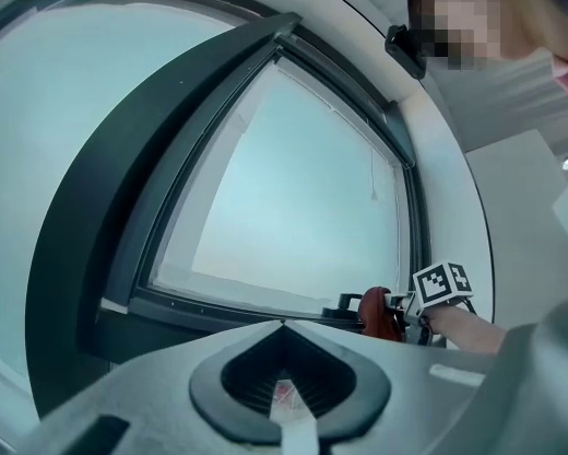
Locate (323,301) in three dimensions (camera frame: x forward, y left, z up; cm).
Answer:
(35.8, -9.5, -17.2)

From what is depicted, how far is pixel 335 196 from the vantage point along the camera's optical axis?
0.461 m

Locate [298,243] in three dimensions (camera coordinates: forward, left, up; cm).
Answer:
(35.9, -3.2, -3.4)

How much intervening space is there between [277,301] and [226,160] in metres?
0.300

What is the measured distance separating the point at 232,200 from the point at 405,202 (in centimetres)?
77.2

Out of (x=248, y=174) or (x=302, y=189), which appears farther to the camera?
(x=302, y=189)

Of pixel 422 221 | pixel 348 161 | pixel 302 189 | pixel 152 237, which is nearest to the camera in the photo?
pixel 152 237

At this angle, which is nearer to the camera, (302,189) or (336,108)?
(302,189)

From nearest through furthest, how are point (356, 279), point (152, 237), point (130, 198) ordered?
point (130, 198)
point (152, 237)
point (356, 279)

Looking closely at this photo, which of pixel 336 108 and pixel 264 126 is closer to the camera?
pixel 264 126

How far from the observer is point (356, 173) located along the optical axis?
555mm

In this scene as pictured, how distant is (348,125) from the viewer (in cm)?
62.7

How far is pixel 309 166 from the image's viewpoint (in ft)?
1.417

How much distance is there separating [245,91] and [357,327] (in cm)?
65.1

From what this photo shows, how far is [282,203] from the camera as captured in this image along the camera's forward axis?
1.180ft

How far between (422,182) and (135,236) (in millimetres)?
1086

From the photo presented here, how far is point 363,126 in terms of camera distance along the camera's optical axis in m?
0.618

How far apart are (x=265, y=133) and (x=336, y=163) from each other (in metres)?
0.245

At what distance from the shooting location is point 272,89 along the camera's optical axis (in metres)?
0.438

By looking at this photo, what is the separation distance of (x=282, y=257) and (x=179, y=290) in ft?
0.649

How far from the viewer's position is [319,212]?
16.22 inches

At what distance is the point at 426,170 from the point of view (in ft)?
2.354

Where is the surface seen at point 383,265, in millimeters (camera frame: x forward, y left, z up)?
(537, -362, -131)
